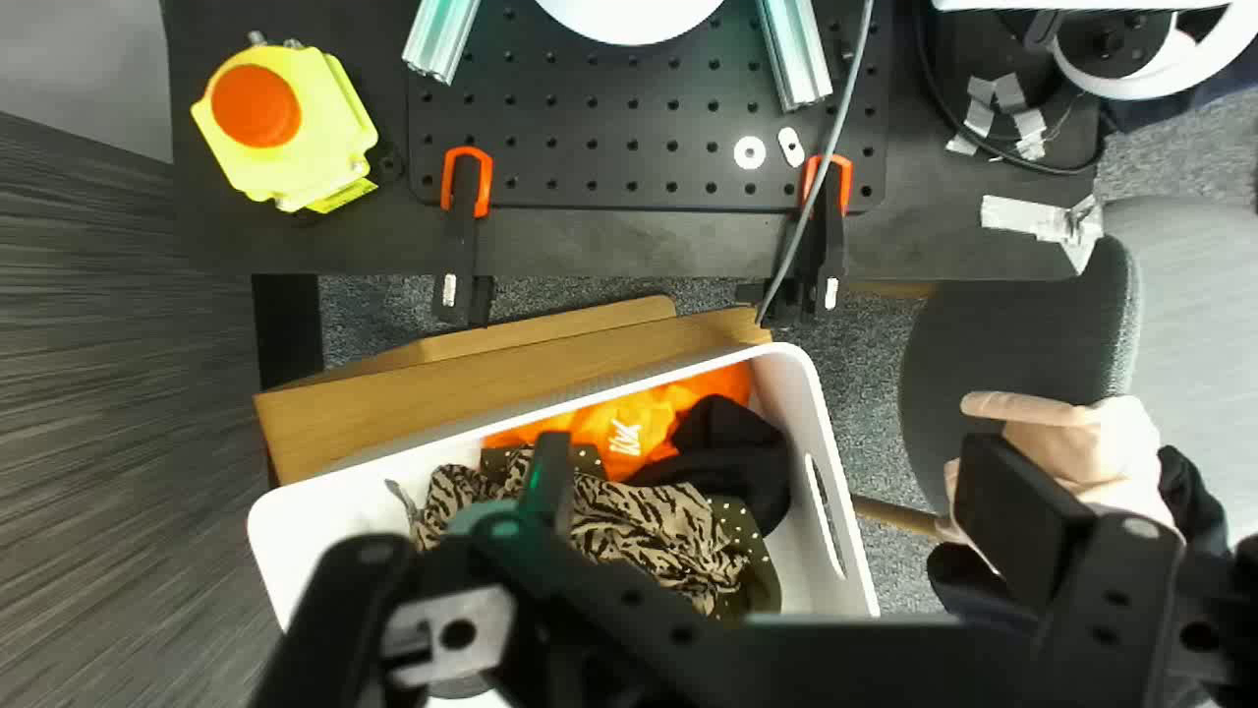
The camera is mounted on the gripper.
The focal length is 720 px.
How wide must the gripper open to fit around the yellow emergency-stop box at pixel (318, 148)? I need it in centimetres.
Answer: Something like 8.7 centimetres.
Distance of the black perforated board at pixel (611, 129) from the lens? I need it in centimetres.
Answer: Roughly 46.2 centimetres.
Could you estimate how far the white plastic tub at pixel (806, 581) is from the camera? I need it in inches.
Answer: Close to 25.2 inches.
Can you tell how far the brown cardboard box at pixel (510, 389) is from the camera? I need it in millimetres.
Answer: About 590 millimetres.
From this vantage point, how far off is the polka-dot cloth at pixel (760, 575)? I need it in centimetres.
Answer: 56.4 centimetres or so.
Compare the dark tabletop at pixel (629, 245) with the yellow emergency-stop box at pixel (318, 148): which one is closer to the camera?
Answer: The yellow emergency-stop box, by the look of it.
